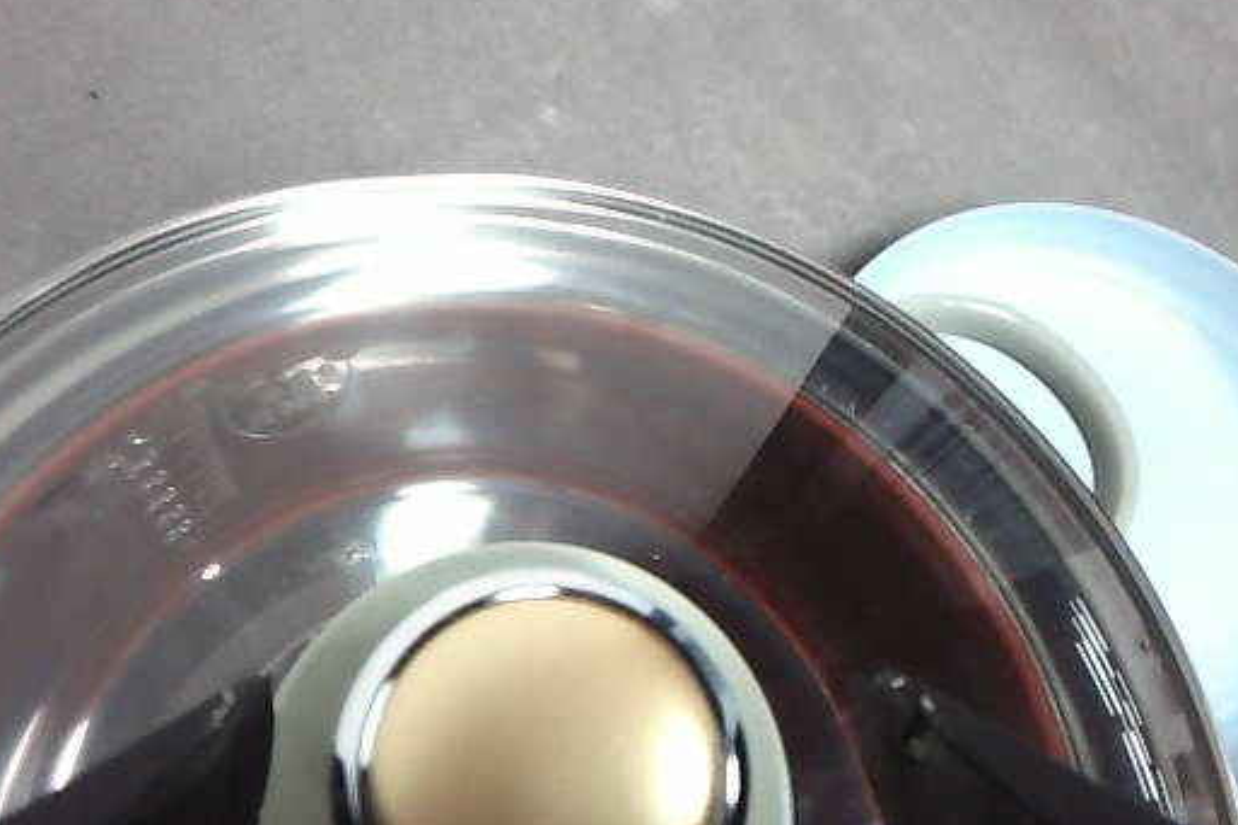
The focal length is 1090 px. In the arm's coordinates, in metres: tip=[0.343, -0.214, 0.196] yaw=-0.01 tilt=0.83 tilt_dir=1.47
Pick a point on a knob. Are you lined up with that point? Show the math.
Knob: at (546, 782)
Where the gripper would land if it went straight down: (570, 707)
Gap right in the picture ≈ -0.003 m
Gap up in the picture ≈ -0.011 m
Picture right, in the arm's axes = (cos(yaw), sin(yaw)) = (cos(-0.01), sin(-0.01)) = (1.000, -0.010)
Picture up, in the arm's axes = (-sin(yaw), cos(yaw)) = (0.010, 1.000)
Move = gap right * picture right + gap up * picture up = -0.003 * (1.000, -0.010) + (-0.011) * (0.010, 1.000) = (-0.003, -0.011) m
Goal = tip + move = (0.343, -0.214) + (-0.003, -0.011) = (0.340, -0.225) m
Distance to move = sqrt((-0.003)^2 + (-0.011)^2) = 0.011 m
Lined up (within 0.02 m)? 0.011 < 0.02, so yes
